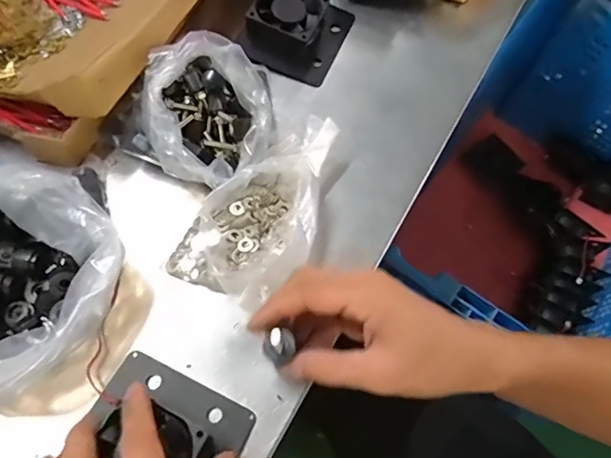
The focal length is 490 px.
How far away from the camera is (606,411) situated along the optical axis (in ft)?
1.08

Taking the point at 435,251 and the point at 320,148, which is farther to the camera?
the point at 435,251

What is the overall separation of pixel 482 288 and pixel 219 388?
0.63 metres

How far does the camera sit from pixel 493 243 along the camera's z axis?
0.87 m

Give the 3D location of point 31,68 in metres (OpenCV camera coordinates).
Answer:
(-0.239, -0.140, 0.426)

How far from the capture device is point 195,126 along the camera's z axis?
15.90 inches

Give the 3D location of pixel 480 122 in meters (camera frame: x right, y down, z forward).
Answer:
(0.363, -0.221, 1.015)

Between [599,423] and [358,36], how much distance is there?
38.0 cm

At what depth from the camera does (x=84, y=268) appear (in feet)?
1.06

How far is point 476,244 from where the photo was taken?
2.874 feet

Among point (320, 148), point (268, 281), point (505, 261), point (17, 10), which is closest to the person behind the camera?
point (268, 281)

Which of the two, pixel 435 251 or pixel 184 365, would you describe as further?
pixel 435 251

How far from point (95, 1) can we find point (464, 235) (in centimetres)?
69.2

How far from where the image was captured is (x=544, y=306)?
31.12 inches

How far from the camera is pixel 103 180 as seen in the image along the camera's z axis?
0.40 m

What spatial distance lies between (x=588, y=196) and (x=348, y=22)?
2.305 ft

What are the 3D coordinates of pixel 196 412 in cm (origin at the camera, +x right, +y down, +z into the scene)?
(-7.3, 12.3, 32.7)

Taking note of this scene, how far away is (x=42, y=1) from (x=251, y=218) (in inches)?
11.24

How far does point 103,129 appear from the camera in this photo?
1.347 ft

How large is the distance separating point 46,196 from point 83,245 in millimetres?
46

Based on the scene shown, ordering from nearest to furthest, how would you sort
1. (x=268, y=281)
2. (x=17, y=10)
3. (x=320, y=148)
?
(x=268, y=281)
(x=320, y=148)
(x=17, y=10)

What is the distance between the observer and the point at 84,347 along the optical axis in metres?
0.34

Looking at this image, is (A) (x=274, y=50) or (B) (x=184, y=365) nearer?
(B) (x=184, y=365)
